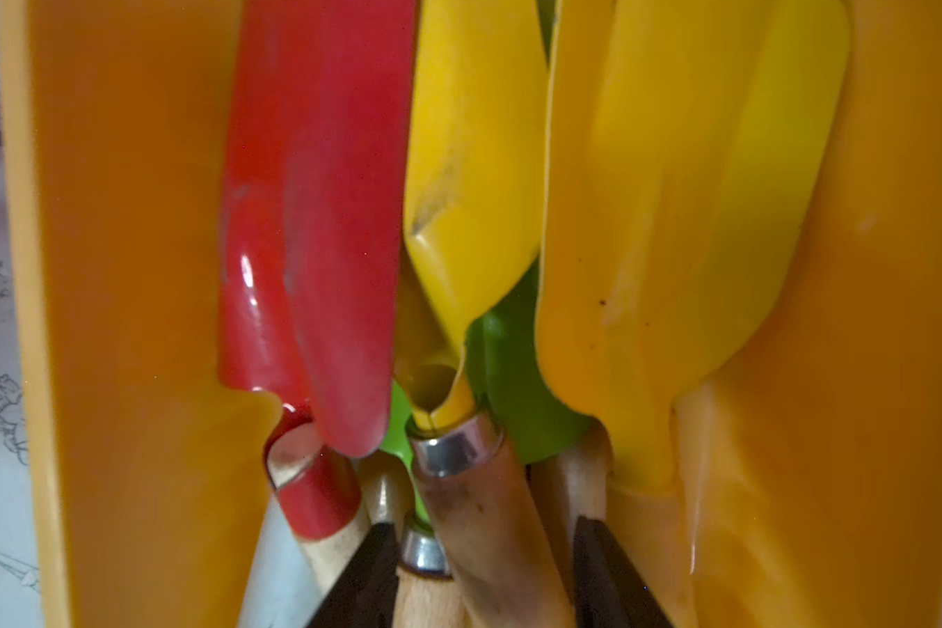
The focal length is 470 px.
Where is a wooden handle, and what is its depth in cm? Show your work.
Position in the image: (467, 469)
Edges: (460, 587), (550, 551)
Size in the image = sqrt((550 - 460)^2 + (587 - 551)^2) = 97 px
Actual size: about 1.9 cm
Depth = focal length * actual size / size in the image = 470 * 1.9 / 97 = 9.2 cm
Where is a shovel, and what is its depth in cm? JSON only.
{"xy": [700, 40], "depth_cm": 9.0}
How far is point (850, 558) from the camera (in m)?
0.094
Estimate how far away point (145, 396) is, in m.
0.103
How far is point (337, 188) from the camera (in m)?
0.083
